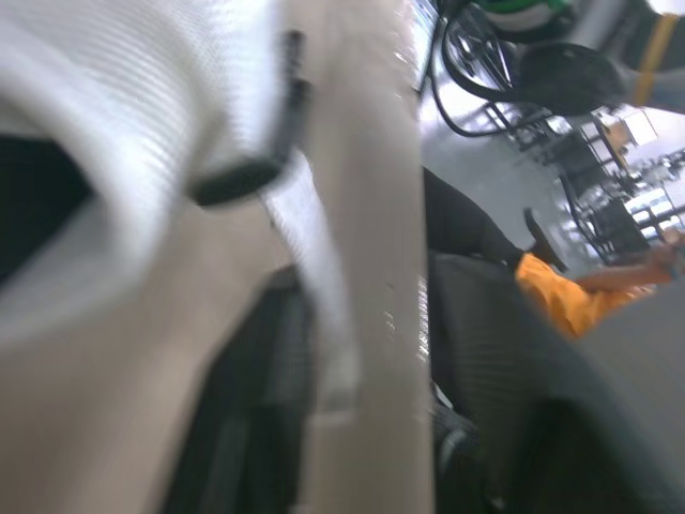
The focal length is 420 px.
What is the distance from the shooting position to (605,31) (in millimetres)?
246

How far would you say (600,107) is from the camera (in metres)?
0.267

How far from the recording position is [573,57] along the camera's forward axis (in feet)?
0.849

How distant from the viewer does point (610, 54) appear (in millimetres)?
251

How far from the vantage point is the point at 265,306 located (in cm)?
7.6

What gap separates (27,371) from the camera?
0.091 metres

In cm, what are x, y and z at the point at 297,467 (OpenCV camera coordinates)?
(-0.8, 3.3, 6.8)

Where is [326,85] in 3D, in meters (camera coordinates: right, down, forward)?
(-0.009, -0.086, 0.210)

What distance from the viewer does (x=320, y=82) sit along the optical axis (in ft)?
0.682

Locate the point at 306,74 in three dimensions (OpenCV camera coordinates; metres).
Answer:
(-0.018, -0.087, 0.199)

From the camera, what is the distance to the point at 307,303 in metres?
0.078

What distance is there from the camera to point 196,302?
0.364ft
